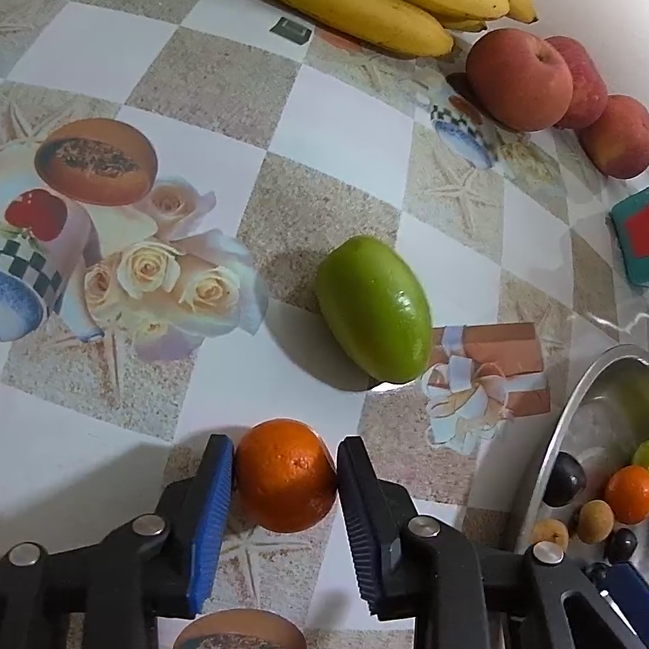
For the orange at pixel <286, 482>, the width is 1.1 inches.
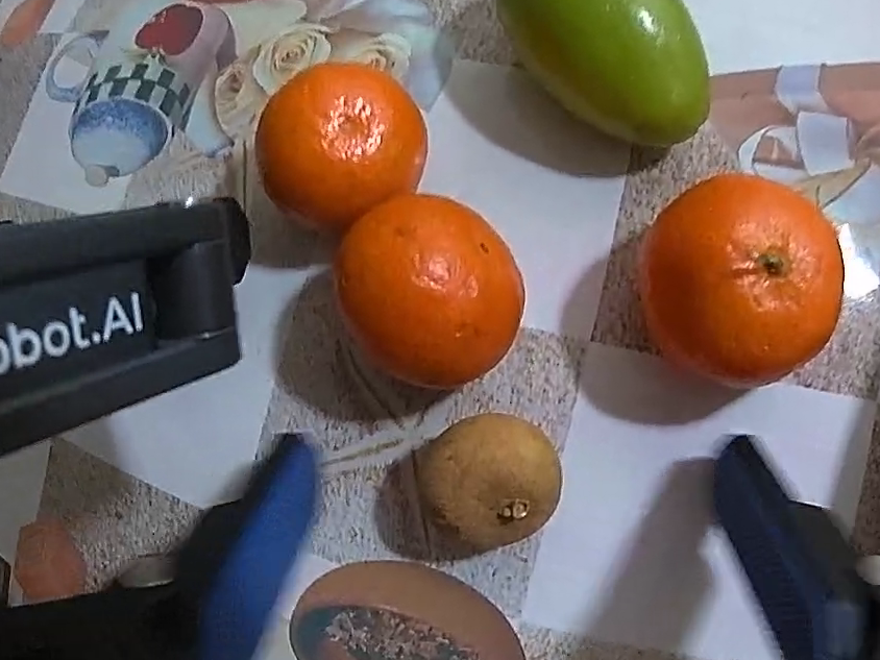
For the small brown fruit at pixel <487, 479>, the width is 1.0 inches.
